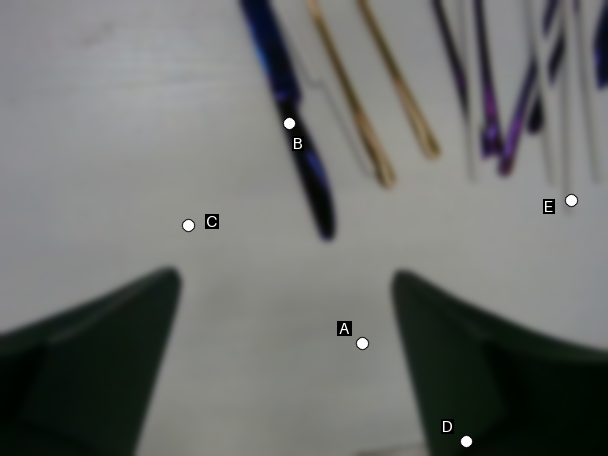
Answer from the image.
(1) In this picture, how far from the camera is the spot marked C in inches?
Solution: 10.1 inches.
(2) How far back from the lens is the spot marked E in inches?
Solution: 11.9 inches.
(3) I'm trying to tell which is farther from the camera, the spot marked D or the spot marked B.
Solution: The spot marked B.
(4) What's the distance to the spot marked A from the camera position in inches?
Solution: 11.4 inches.
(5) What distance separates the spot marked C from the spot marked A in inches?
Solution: 6.3 inches.
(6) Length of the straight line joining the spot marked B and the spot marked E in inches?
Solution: 9.3 inches.
